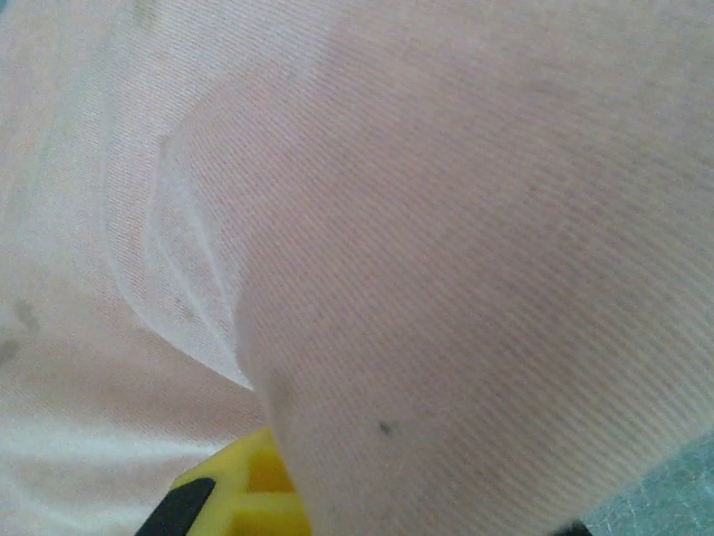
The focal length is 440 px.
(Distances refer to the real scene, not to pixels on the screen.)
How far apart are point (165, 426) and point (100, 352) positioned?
0.120ft

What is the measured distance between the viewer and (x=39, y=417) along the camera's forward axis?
162 mm

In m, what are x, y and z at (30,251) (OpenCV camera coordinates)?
(-0.124, -0.005, 0.162)

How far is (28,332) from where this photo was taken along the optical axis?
0.163 metres

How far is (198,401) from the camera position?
156mm

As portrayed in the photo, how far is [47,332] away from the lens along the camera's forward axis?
0.535 feet

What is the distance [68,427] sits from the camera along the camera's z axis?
16.3 cm

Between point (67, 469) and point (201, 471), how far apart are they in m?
0.142

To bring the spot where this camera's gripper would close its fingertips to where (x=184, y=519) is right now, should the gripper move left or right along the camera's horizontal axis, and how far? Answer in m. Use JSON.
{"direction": "left", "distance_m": 0.023}

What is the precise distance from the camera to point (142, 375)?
15.9 centimetres

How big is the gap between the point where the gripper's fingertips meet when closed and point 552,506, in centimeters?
4.5

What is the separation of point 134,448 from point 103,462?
1.5 cm

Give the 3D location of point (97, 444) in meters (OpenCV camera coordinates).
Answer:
(-0.100, 0.068, 0.163)

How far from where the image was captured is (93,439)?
0.163 meters

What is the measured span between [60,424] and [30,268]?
2.36 inches

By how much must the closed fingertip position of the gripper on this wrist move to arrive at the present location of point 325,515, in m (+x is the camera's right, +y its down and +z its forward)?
(-0.005, -0.003, -0.038)

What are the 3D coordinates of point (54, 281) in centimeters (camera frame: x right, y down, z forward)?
(-11.5, 0.7, 16.2)

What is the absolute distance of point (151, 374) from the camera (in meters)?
0.158

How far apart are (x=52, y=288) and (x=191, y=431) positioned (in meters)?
0.075

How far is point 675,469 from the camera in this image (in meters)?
0.222
